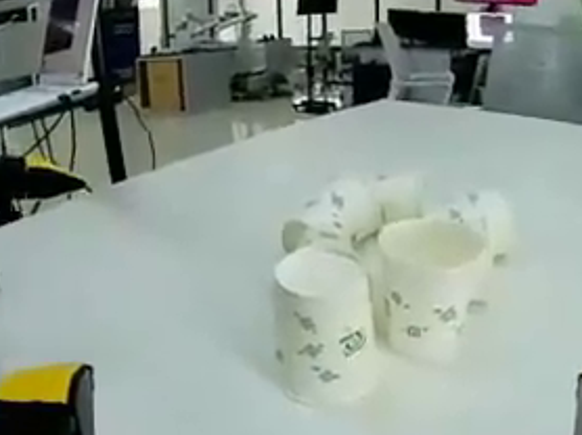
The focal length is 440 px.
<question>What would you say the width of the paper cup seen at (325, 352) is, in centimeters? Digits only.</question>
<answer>5.7</answer>
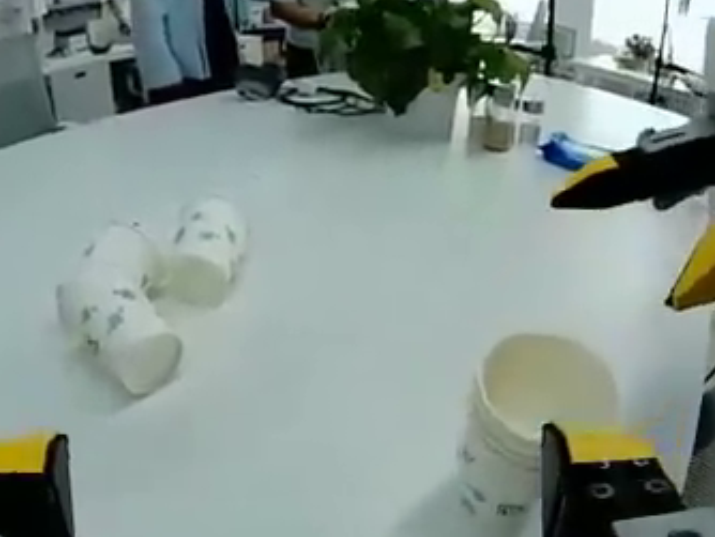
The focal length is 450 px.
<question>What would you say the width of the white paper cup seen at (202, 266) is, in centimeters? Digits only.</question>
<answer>6.1</answer>
